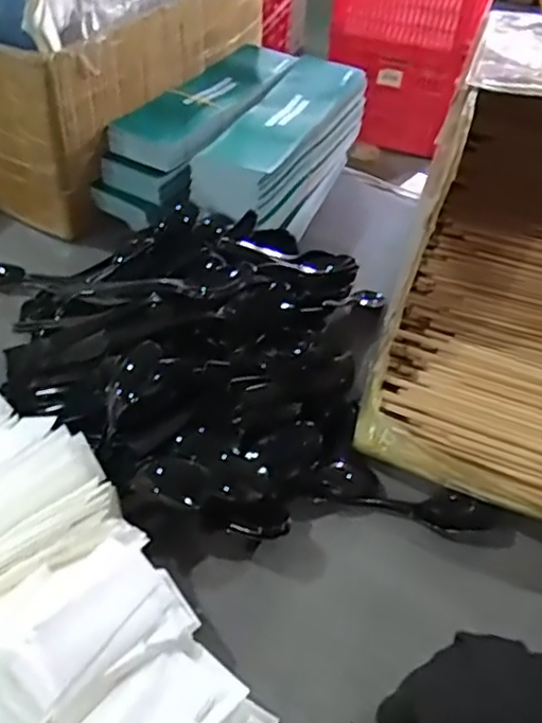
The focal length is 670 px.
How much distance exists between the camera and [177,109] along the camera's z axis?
2.419 ft

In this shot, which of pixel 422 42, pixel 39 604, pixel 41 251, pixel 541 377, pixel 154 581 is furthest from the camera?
pixel 422 42

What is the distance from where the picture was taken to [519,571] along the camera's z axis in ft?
1.669

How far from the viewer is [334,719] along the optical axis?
44.1 centimetres

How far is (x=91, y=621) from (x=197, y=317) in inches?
9.48

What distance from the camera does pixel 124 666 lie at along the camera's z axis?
404mm

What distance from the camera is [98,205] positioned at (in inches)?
28.70

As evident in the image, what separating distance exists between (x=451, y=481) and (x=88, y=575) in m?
0.273

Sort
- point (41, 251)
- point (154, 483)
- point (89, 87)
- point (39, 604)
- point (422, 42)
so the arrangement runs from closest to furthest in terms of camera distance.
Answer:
1. point (39, 604)
2. point (154, 483)
3. point (89, 87)
4. point (41, 251)
5. point (422, 42)

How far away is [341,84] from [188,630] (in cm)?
62.6

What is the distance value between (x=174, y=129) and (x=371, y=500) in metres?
0.437

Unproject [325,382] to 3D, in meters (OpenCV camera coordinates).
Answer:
(0.044, 0.016, 0.565)

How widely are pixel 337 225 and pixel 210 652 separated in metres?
0.517

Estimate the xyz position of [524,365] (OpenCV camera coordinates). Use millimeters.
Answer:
(212, 2, 582)

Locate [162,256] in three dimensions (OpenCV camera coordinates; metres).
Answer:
(-0.097, -0.095, 0.593)

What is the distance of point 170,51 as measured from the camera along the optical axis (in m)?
0.754

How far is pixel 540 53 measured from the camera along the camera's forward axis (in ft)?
2.101

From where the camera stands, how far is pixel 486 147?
2.357 ft

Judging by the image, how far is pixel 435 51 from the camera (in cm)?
189.7

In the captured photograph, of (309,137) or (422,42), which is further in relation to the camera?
(422,42)

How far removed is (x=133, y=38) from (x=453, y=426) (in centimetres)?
49.2

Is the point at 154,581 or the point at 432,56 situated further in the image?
the point at 432,56

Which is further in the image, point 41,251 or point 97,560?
point 41,251
